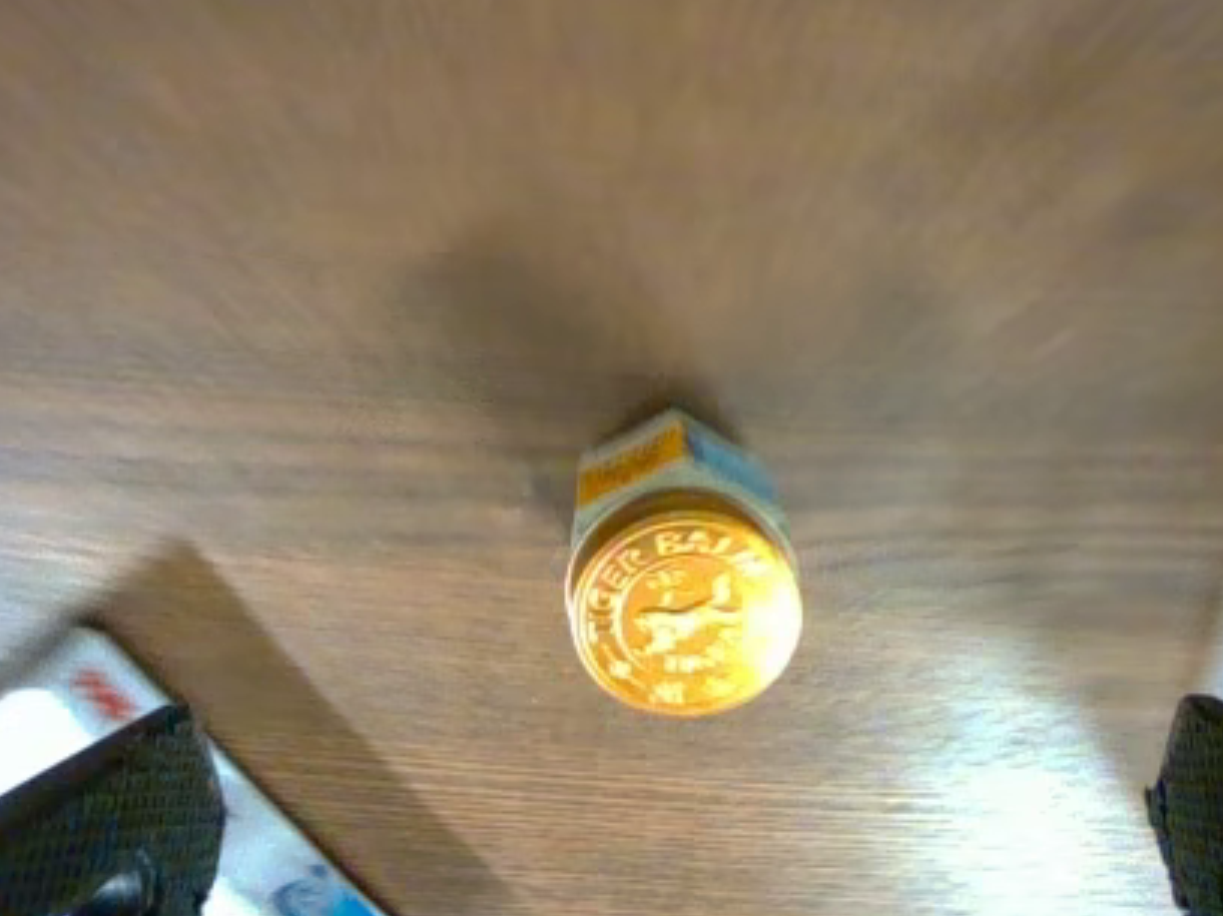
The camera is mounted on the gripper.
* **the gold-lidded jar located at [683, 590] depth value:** 17.0 cm.
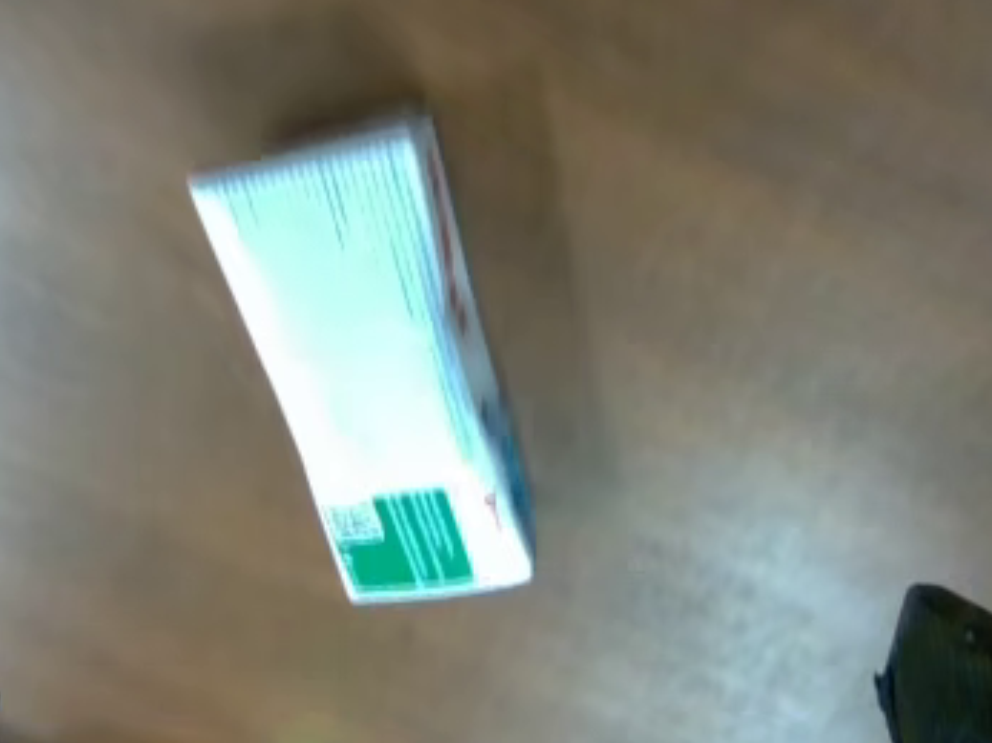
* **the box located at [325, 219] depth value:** 20.2 cm.
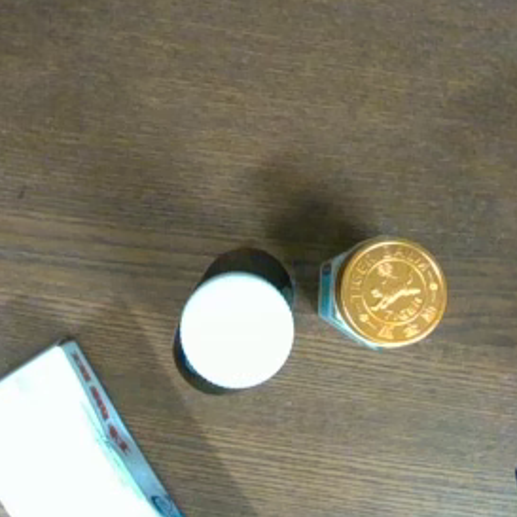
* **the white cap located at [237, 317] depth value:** 16.1 cm.
